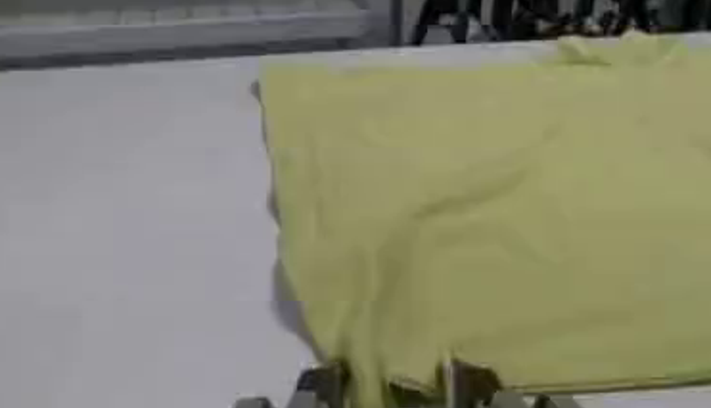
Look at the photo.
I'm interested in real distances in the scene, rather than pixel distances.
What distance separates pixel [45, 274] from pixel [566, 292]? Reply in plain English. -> The distance is about 0.241 meters.
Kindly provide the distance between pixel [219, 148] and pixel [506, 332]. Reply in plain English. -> Best guess: 0.247 meters.
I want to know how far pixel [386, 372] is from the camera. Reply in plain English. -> 0.236 meters.
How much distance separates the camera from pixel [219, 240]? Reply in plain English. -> 0.326 meters or so.
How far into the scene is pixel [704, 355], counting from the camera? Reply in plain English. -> It's roughly 0.242 meters from the lens.
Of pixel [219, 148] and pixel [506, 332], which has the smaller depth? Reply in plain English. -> pixel [506, 332]
